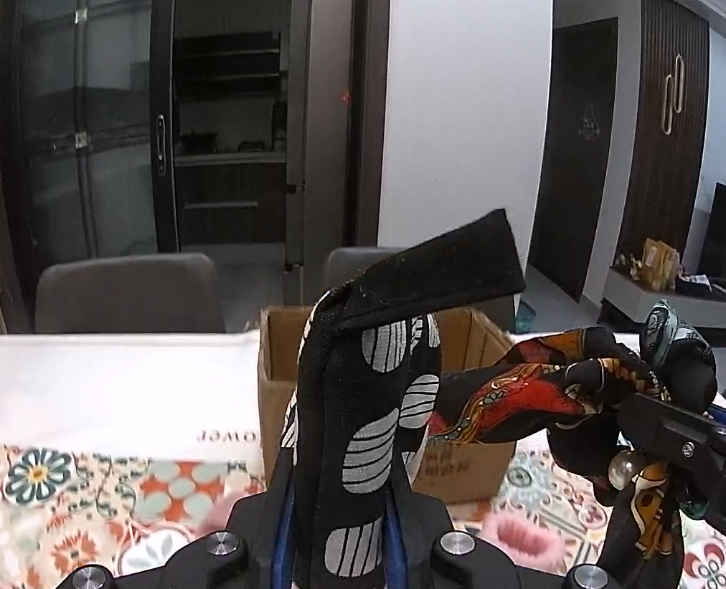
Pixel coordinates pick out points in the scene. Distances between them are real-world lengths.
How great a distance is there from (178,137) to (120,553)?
3.617 meters

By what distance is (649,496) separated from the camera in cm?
12.2

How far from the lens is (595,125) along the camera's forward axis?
2.695 metres

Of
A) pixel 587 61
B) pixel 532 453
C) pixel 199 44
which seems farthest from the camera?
pixel 199 44

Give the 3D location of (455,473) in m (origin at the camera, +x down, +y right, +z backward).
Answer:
(0.163, 0.088, -0.376)

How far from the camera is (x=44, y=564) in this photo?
0.877 ft

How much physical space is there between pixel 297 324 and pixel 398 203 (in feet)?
3.647

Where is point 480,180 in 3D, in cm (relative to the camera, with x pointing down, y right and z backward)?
(-40.6, 41.2, -148.7)

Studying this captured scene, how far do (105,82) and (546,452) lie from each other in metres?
1.701

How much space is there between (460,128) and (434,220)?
34.0 centimetres

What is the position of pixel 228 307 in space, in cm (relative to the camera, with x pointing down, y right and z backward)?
(6.9, -79.0, -251.8)

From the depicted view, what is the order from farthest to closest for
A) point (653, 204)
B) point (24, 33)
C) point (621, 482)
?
1. point (653, 204)
2. point (24, 33)
3. point (621, 482)

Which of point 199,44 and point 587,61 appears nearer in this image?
point 587,61

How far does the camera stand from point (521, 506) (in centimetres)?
39.8

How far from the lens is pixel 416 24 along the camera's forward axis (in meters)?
1.253

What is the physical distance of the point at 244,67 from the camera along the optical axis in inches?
121.12

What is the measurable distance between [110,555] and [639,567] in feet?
1.319

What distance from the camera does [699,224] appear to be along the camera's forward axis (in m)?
2.451

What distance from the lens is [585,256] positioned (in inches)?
113.22

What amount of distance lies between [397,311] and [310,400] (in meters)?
0.025

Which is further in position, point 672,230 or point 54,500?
point 672,230

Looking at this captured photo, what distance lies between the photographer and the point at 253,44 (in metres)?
2.986
